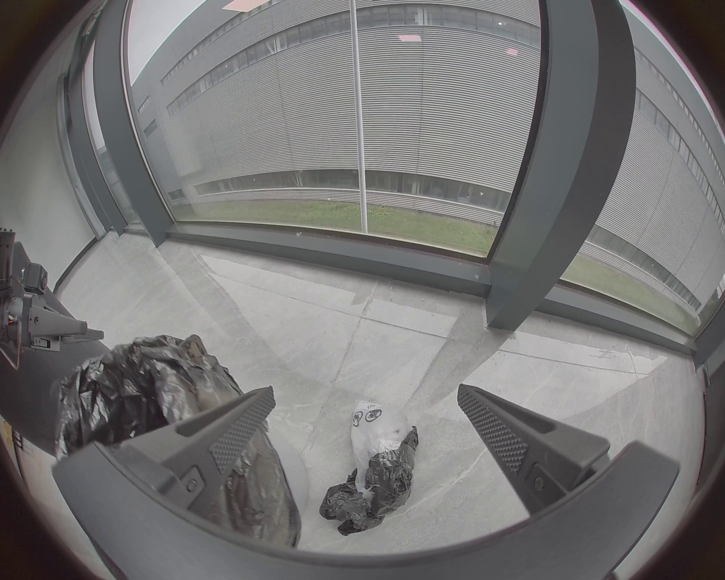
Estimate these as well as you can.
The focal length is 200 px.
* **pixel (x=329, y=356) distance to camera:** 34.2 centimeters
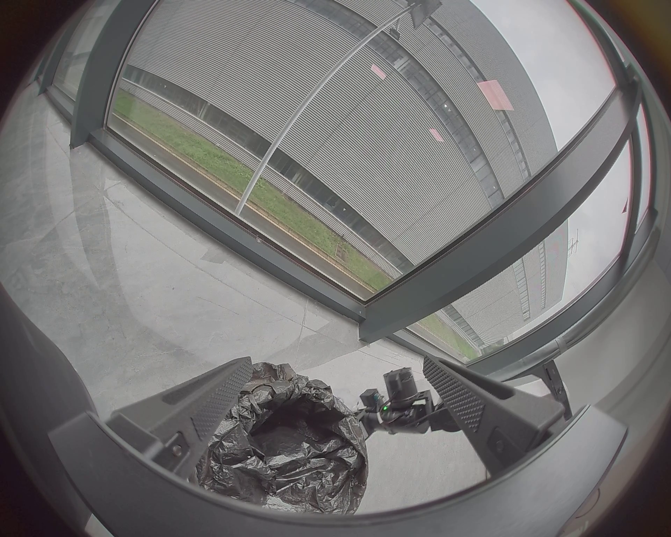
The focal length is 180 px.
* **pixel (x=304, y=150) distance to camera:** 42.7 centimeters
